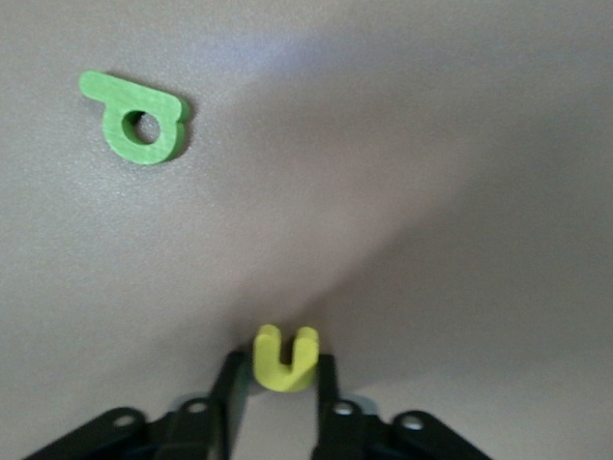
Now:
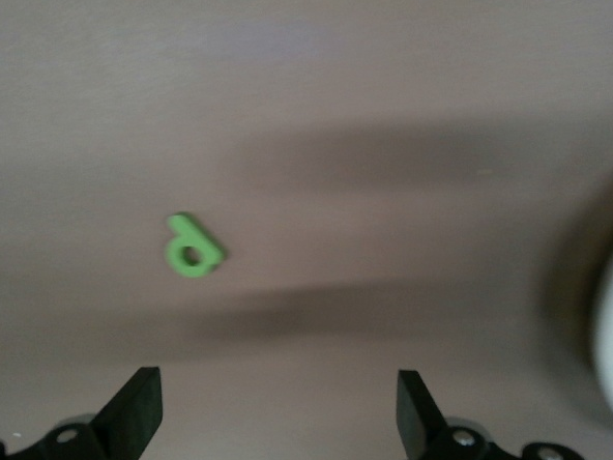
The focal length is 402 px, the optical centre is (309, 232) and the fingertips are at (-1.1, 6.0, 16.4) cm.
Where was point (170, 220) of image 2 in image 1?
[87, 78]
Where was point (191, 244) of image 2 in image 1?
[136, 107]
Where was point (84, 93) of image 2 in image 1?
out of view
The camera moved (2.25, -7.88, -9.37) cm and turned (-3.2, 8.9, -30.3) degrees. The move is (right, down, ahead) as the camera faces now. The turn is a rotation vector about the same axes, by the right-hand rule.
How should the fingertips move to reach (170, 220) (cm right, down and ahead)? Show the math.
Same point in image 1: (87, 78)
Lens distortion: small
Without the rotation = (87, 78) rotated by (3.2, -8.9, 30.3) degrees = (124, -83)
Shift in y = -83 - 220 = -303 px
Pixels from centre = -83 - 232 = -315 px
Depth = (focal length * move down - pixels from centre * move ahead) / shift = (402 * (-7.88) - (-315) * (-9.37)) / (-303) = (-3167.76 - 2951.55) / (-303) = -6119.31 / (-303) = 20.2 cm
Right of the camera = (x - centre x) * depth / focal length = (170 - 309) * 20.2 / 402 = -7.0 cm
Down from the camera = (y - centre y) * depth / focal length = (220 - 232) * 20.2 / 402 = -0.6 cm
From the fingertips = (right, down, depth) - fingertips = (-7.0, -0.6, 20.2) - (-1.1, 6.0, 16.4) = (-5.9, -6.6, 3.8) cm
If I closed now, would that point be between the fingertips? no
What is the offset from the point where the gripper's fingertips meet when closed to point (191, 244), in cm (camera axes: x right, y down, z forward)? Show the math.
Same point in image 1: (136, 107)
Lens distortion: small
Without the rotation = (136, 107) rotated by (3.2, -8.9, 30.3) degrees = (158, -21)
Shift in y = -21 - 244 = -265 px
Pixels from centre = -21 - 232 = -253 px
Depth = (focal length * move down - pixels from centre * move ahead) / shift = (402 * (-7.88) - (-253) * (-9.37)) / (-265) = (-3167.76 - 2370.61) / (-265) = -5538.37 / (-265) = 20.9 cm
Right of the camera = (x - centre x) * depth / focal length = (191 - 309) * 20.9 / 402 = -6.1 cm
Down from the camera = (y - centre y) * depth / focal length = (244 - 232) * 20.9 / 402 = 0.6 cm
From the fingertips = (right, down, depth) - fingertips = (-6.1, 0.6, 20.9) - (-1.1, 6.0, 16.4) = (-5.0, -5.4, 4.5) cm
If I closed now, would that point be between the fingertips? no
